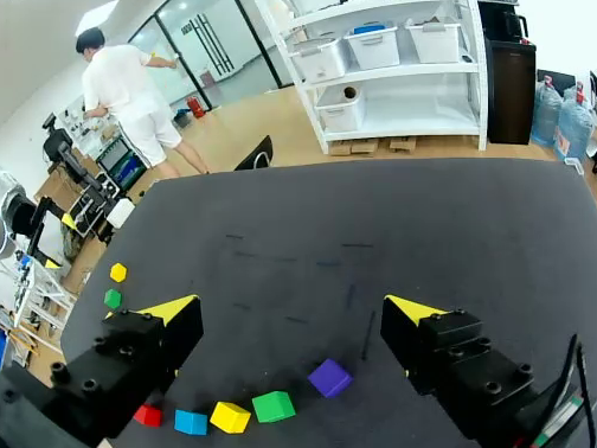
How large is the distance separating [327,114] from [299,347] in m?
1.559

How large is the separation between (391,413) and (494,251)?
0.219 meters

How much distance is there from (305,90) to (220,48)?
2.893 meters

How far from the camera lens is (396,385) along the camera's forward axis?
19.9cm

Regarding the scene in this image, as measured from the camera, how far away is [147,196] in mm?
763

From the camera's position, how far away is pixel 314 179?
0.455 meters

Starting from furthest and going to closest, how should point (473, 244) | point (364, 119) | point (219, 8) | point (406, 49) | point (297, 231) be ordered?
point (219, 8) → point (364, 119) → point (406, 49) → point (297, 231) → point (473, 244)

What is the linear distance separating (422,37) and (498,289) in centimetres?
127.5

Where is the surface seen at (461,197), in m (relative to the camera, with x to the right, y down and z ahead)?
(0.235, -0.036, 0.305)

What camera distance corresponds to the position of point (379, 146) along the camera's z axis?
1611 millimetres

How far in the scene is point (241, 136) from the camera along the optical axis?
2775 millimetres

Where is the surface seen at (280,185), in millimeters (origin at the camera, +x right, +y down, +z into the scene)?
(-36, -75, 486)

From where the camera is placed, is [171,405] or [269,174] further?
[269,174]

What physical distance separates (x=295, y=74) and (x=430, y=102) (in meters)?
0.992

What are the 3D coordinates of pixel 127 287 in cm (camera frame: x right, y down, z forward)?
(-40.2, 15.4, 47.7)

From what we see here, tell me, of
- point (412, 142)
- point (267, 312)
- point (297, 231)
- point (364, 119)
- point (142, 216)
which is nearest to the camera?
point (267, 312)

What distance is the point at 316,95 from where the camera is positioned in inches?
66.19

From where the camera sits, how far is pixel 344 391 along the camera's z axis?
216 mm

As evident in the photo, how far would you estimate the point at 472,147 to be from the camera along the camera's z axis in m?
1.270

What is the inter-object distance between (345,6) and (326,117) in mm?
780

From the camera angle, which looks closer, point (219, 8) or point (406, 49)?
point (406, 49)

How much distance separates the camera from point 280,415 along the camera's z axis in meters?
0.194

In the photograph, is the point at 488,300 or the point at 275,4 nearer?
the point at 488,300
